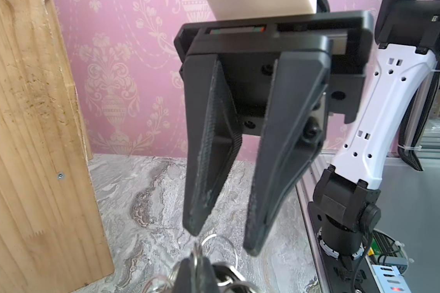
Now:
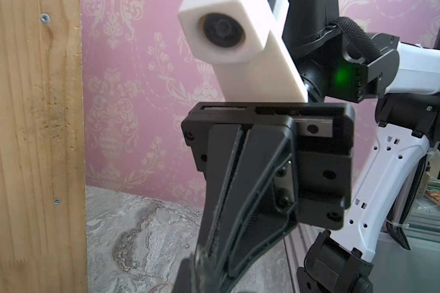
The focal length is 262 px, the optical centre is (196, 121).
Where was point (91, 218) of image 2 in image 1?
[106, 183]
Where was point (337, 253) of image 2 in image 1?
[343, 186]
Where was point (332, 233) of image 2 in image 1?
[337, 168]
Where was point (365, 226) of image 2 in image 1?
[369, 156]
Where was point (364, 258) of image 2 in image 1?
[370, 187]
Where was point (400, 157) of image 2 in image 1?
[403, 79]
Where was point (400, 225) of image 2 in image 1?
[412, 148]
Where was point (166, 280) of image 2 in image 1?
[183, 230]
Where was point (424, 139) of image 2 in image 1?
[430, 54]
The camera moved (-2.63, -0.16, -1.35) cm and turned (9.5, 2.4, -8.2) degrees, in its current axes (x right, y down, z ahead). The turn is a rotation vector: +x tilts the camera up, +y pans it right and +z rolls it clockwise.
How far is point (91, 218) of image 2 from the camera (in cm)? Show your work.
Same point in image 1: (106, 183)
Lens distortion: small, but non-square pixels can throw off triangulation
Depth by eye ≈ 64.4 cm
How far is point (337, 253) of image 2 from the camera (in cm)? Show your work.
Same point in image 1: (343, 186)
Lens distortion: small, but non-square pixels can throw off triangulation
Depth by eye ≈ 40.1 cm
